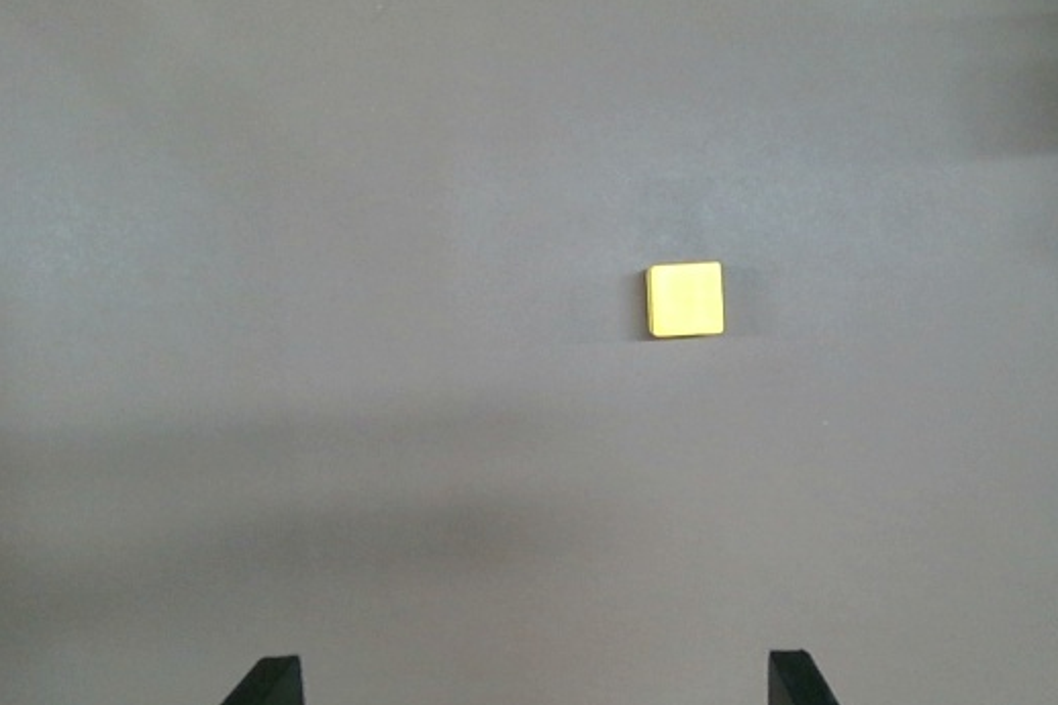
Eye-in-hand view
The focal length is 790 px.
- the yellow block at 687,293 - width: 5.3 cm
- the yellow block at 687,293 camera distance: 55.4 cm
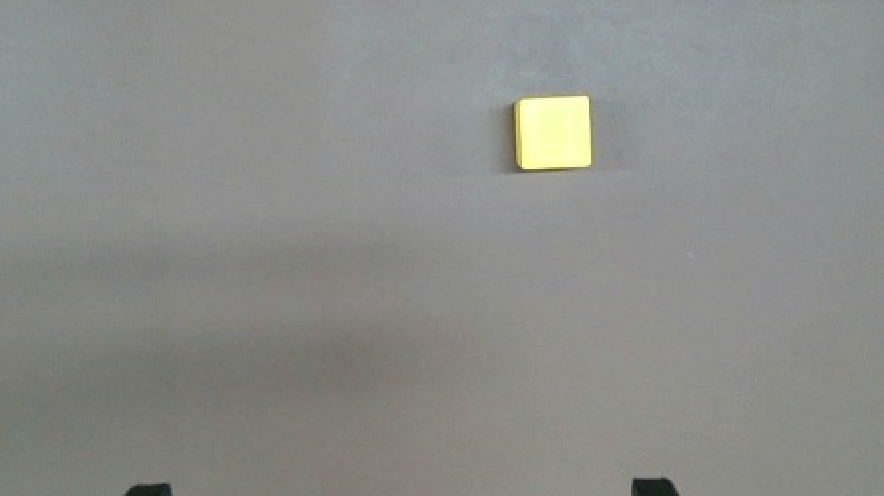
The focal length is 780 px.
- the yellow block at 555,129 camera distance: 55.5 cm
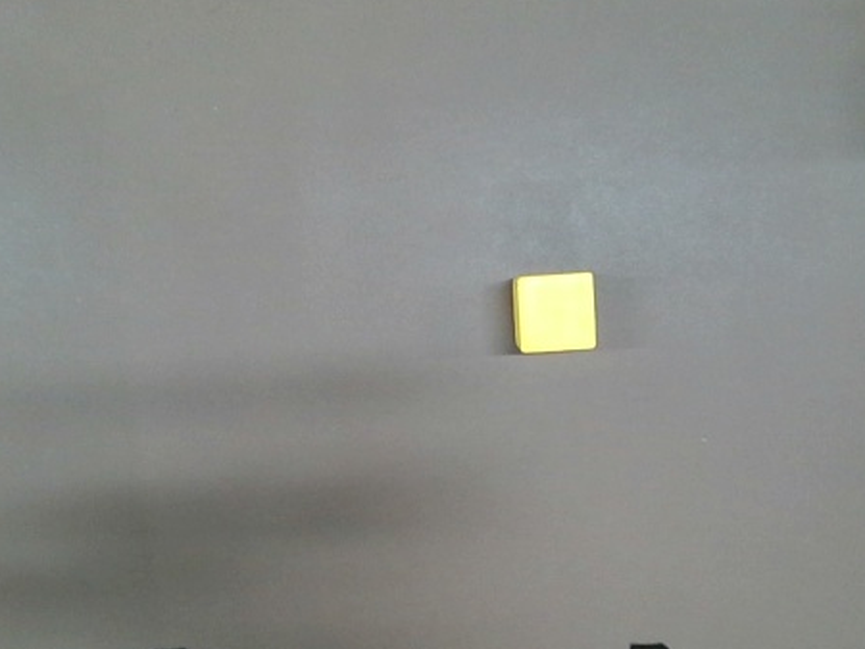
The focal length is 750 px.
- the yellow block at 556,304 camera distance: 48.1 cm
